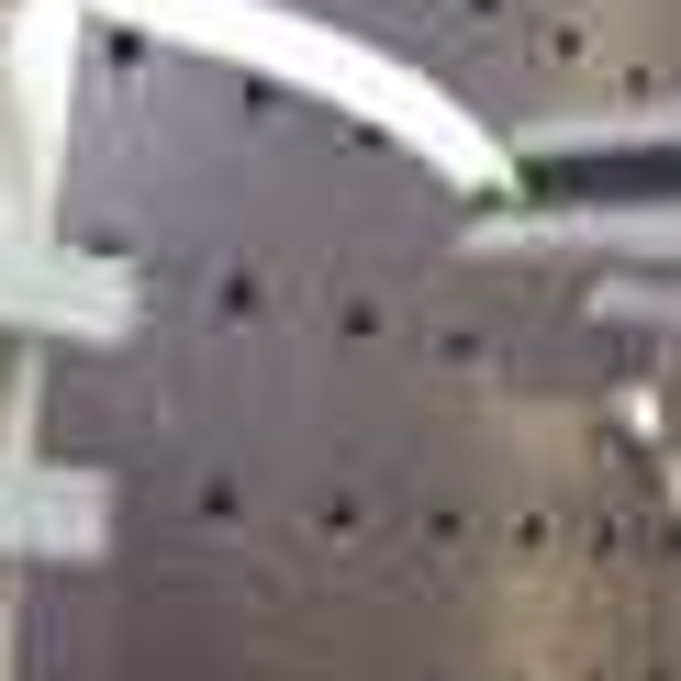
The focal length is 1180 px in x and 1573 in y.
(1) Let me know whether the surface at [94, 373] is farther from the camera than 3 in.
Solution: yes
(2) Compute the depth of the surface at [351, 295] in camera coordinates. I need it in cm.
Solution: 20.1 cm
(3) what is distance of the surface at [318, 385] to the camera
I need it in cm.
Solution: 19.7 cm
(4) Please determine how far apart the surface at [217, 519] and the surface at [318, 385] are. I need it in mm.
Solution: 24 mm
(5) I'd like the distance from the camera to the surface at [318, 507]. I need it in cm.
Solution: 19.8 cm
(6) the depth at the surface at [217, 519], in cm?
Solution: 19.3 cm
